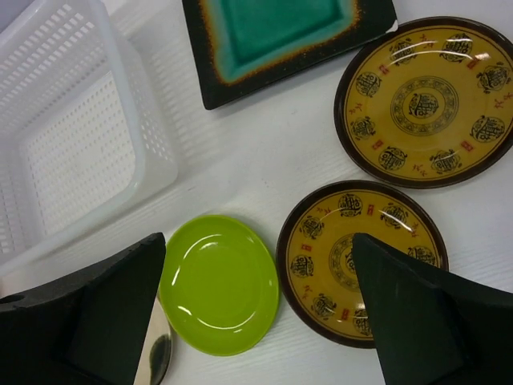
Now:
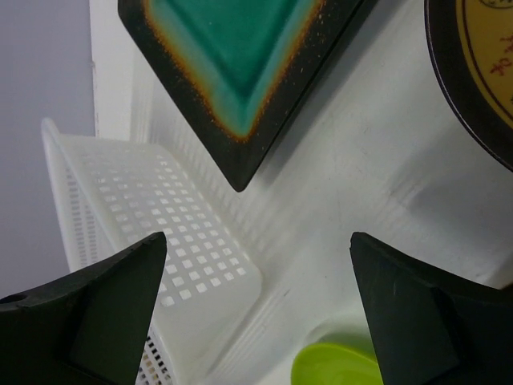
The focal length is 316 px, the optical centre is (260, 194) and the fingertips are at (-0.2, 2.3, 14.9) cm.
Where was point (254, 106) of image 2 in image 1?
[243, 71]
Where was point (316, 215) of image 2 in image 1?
[243, 145]
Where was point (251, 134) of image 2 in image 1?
[234, 83]
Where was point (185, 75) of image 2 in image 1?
[206, 27]
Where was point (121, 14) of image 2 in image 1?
out of view
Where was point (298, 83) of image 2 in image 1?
[280, 73]
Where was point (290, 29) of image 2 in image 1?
[285, 49]
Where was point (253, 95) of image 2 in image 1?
[245, 66]
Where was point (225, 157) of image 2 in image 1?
[208, 86]
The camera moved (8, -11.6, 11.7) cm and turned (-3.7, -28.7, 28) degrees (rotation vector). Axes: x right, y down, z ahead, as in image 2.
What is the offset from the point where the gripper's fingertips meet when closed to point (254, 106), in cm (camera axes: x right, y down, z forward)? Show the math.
Match in image 1: (243, 71)
Lens distortion: small
Without the rotation = (243, 71) rotated by (3.7, 28.7, -28) degrees = (336, 24)
Shift in x = 336 - 254 = 82 px
Pixels from centre = 336 - 260 = 76 px
Depth = (focal length * move right - pixels from centre * move ahead) / shift = (316 * 8 - 76 * 11.7) / 82 = (2528 - 889.2) / 82 = 1638.8 / 82 = 20.0 cm
Right of the camera = (x - centre x) * depth / focal length = (254 - 260) * 20.0 / 316 = -0.4 cm
Down from the camera = (y - centre y) * depth / focal length = (106 - 194) * 20.0 / 316 = -5.6 cm
From the fingertips = (right, down, depth) - fingertips = (-0.4, -5.6, 20.0) - (-0.2, 2.3, 14.9) = (-0.2, -7.9, 5.1) cm
Between the fingers? no
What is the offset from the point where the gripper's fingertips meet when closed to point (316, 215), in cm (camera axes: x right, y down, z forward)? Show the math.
Match in image 1: (243, 145)
Lens distortion: small
Without the rotation = (243, 145) rotated by (3.7, 28.7, -28) degrees = (375, 93)
Shift in y = 93 - 215 = -122 px
Pixels from centre = 93 - 194 = -101 px
Depth = (focal length * move down - pixels from centre * move ahead) / shift = (316 * (-11.6) - (-101) * 11.7) / (-122) = (-3665.6 - (-1181.7)) / (-122) = -2483.9 / (-122) = 20.4 cm
Right of the camera = (x - centre x) * depth / focal length = (316 - 260) * 20.4 / 316 = 3.6 cm
Down from the camera = (y - centre y) * depth / focal length = (215 - 194) * 20.4 / 316 = 1.4 cm
From the fingertips = (right, down, depth) - fingertips = (3.6, 1.4, 20.4) - (-0.2, 2.3, 14.9) = (3.8, -0.9, 5.5) cm
Between the fingers? no
